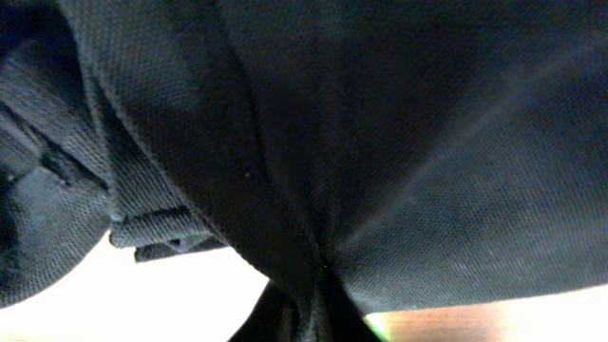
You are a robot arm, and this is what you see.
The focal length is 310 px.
> Estimate the distance from the camera to the black garment at 362,139. Tell me briefly.
Somewhere near 95 mm.
> Teleop check: in the wrist view, should I jog up or down to line up with the black garment at 362,139, and how far? Answer in a sentence.
Shift 40 mm up to line up.
> Which direction and how far sideways to align the fingertips with the black garment at 362,139? Tell me briefly.
Roughly 19 mm right for the black garment at 362,139.
